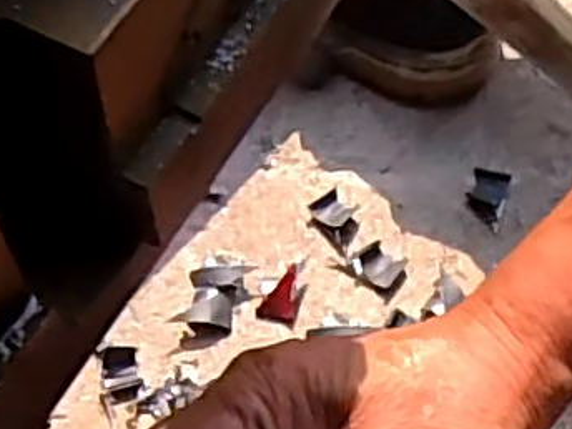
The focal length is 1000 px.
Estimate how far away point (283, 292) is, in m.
0.557
